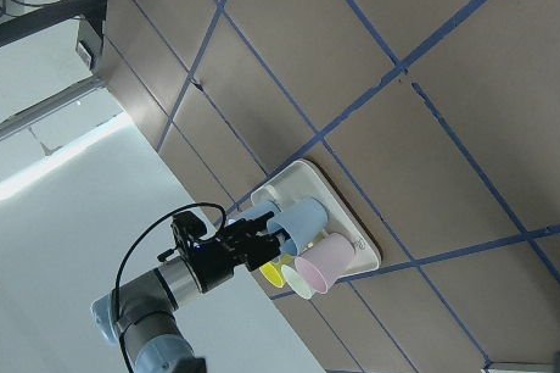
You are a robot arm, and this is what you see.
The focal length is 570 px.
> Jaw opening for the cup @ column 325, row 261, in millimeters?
Approx. 96 millimeters.
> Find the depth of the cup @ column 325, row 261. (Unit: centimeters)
Approx. 94.1 centimeters.
